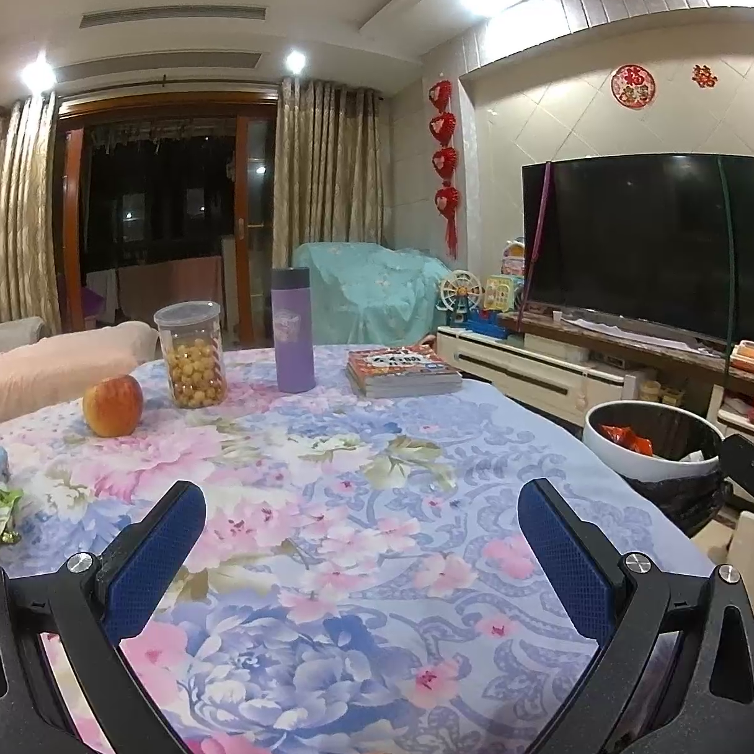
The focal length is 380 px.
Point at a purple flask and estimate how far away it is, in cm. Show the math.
Location: (291, 339)
Opposite edges: (272, 331), (311, 329)
Apparent size = sqrt((311 - 272)**2 + (331 - 329)**2) = 39 px
True size ~ 6.0 cm
Distance = focal length * true size / apparent size = 380 * 6.0 / 39 = 58.5 cm
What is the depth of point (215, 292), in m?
3.595
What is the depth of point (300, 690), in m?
0.146
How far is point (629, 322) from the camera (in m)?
1.258
